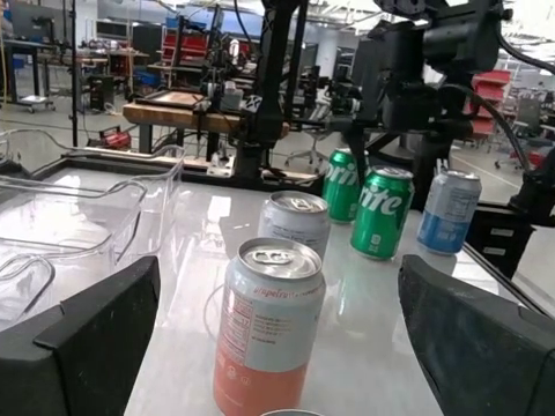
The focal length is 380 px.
**What gripper opening do I need for the green can at x=386, y=194, in inches?**
2.6

**What's the biggest dimension of the green can at x=386, y=194, in inches?**
5.1

**Taking depth into account, what's the distance between the green can at x=386, y=194 and the silver-topped can at x=294, y=215, in inches?**
9.4

